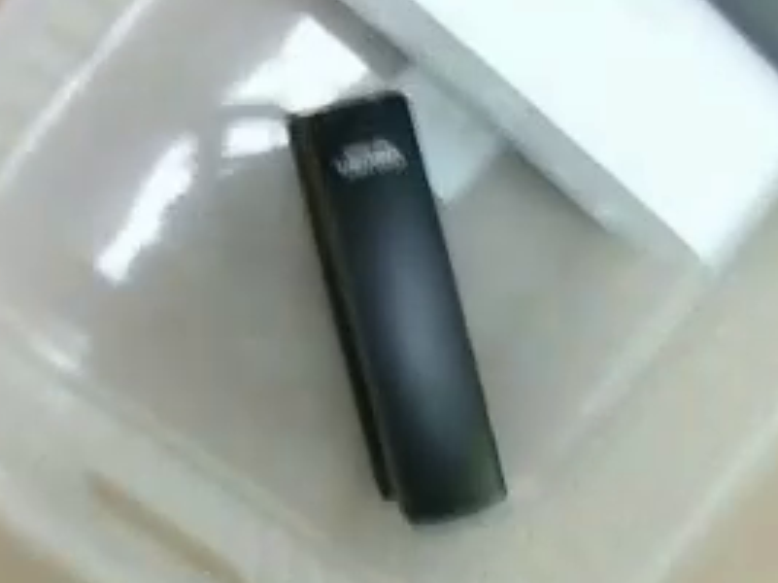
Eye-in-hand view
Width across the stapler at <397, 307>, please. 32 mm
Could you estimate how far the box at <552, 62> is from the camera? 231 mm
Distance, the box at <552, 62> to the stapler at <397, 307>? 73 mm
